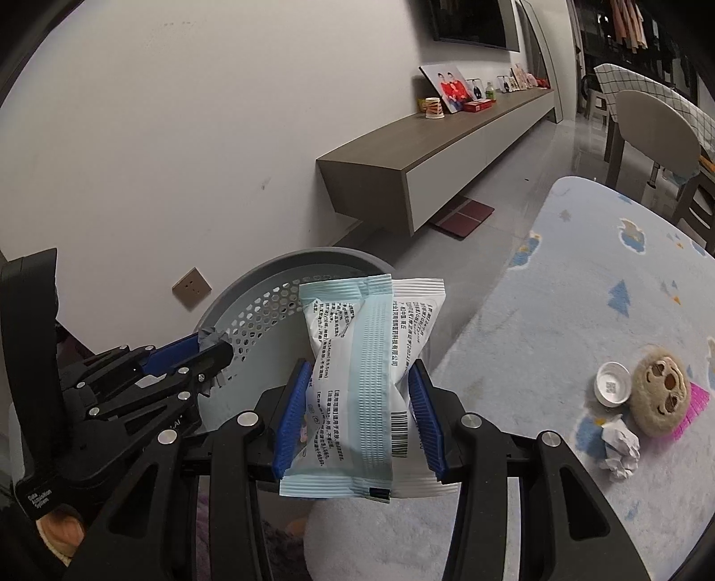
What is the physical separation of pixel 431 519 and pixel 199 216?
0.73 meters

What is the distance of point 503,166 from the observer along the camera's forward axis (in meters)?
1.25

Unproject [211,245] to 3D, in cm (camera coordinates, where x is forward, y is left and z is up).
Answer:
(64.2, 39.1, 15.9)

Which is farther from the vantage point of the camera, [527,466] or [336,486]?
[336,486]

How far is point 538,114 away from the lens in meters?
1.28

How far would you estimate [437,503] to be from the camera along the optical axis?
15.0 centimetres

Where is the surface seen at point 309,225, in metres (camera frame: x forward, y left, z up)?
(0.850, 0.158, 0.256)

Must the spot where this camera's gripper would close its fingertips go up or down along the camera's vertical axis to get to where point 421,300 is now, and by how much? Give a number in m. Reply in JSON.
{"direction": "up", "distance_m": 0.039}

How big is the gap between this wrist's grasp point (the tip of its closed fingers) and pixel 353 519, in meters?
0.12

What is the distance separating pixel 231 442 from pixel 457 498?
0.544ft

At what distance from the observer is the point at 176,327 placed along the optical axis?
0.66 meters

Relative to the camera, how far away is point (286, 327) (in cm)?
39.1

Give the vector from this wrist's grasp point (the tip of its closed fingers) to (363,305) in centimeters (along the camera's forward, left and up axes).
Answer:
(0.1, -0.1, 3.6)

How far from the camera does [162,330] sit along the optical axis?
62.1 cm

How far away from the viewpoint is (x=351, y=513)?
0.16 metres

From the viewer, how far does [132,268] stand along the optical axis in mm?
500

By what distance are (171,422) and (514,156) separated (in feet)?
6.21

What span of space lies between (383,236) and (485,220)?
416mm

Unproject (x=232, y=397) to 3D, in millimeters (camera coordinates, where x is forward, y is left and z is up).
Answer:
(313, 163, -119)

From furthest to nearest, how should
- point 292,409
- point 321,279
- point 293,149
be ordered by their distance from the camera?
point 293,149 > point 321,279 > point 292,409

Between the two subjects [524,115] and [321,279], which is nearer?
[321,279]

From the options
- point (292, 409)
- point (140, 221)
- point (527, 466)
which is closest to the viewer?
point (527, 466)

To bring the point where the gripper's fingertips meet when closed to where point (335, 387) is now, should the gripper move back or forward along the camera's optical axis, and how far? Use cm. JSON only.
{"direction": "back", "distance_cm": 2.5}

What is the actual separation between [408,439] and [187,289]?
2.366 feet

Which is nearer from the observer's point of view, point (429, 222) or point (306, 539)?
point (306, 539)

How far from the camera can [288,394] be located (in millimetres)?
91

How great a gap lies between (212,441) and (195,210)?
2.216ft
